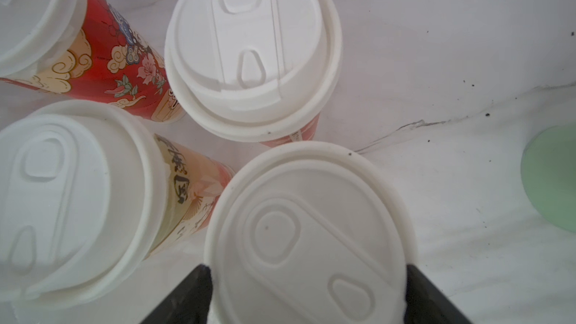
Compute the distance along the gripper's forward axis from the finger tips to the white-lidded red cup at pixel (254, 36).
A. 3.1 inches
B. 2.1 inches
B

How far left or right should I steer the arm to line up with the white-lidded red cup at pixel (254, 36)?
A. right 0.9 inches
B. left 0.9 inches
B

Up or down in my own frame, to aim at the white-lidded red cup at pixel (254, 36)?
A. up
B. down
A

